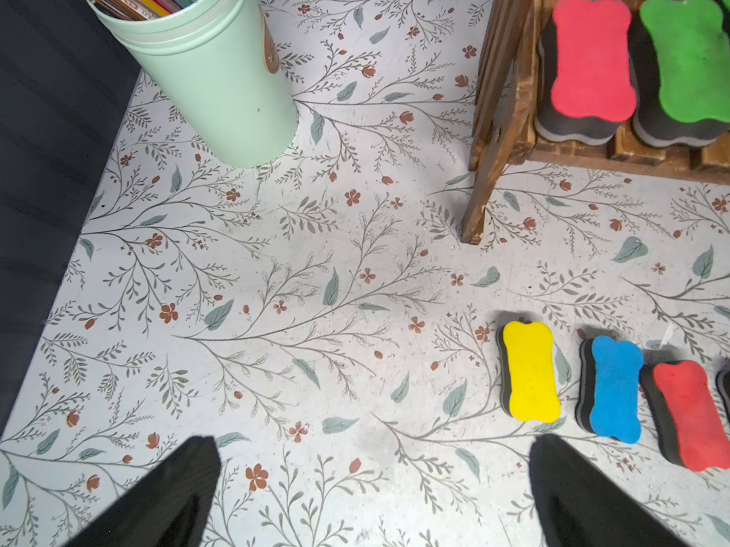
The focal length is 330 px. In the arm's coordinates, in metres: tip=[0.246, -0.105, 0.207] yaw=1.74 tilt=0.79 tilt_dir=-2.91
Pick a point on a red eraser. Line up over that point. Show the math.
Red eraser: pixel (591, 89)
Spot straight below the gripper: (383, 405)
Offset right in the picture ~ 0.103 m
Offset up in the picture ~ 0.139 m
Picture right, in the arm's axes = (cos(yaw), sin(yaw)) = (cos(1.74), sin(1.74)) = (-0.168, 0.986)
Picture up, in the arm's axes = (-sin(yaw), cos(yaw)) = (-0.986, -0.168)
Move = offset right * picture right + offset up * picture up = 0.103 * (-0.168, 0.986) + 0.139 * (-0.986, -0.168) = (-0.154, 0.078) m
Target = tip + move = (0.246, -0.105) + (-0.154, 0.078) = (0.092, -0.027) m
Distance to move = sqrt((-0.154)**2 + 0.078**2) = 0.173 m
Lined up to begin with (within 0.02 m)? 0.173 >= 0.02, so no
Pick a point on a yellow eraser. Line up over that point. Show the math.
Yellow eraser: pixel (528, 339)
Spot straight below the gripper: (383, 405)
Offset right in the picture ~ 0.118 m
Offset up in the picture ~ 0.048 m
Picture right, in the arm's axes = (cos(yaw), sin(yaw)) = (cos(1.74), sin(1.74)) = (-0.168, 0.986)
Picture up, in the arm's axes = (-sin(yaw), cos(yaw)) = (-0.986, -0.168)
Move = offset right * picture right + offset up * picture up = 0.118 * (-0.168, 0.986) + 0.048 * (-0.986, -0.168) = (-0.067, 0.108) m
Target = tip + move = (0.246, -0.105) + (-0.067, 0.108) = (0.179, 0.003) m
Distance to move = sqrt((-0.067)**2 + 0.108**2) = 0.127 m
Lined up to begin with (within 0.02 m)? 0.127 >= 0.02, so no
